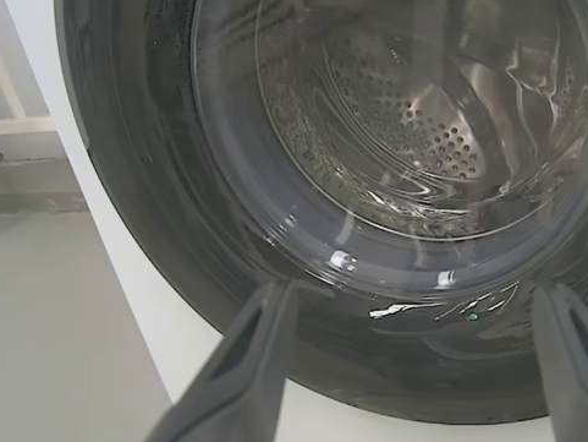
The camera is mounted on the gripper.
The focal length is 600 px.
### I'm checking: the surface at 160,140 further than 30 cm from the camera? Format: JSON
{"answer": true}

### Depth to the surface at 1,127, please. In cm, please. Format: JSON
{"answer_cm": 174}

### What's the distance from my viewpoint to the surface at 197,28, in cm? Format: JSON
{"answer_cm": 43}

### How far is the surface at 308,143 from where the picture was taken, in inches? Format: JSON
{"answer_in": 19}

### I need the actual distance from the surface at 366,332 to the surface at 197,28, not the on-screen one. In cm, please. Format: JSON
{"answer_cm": 25}

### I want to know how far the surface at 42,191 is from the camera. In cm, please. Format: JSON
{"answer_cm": 165}

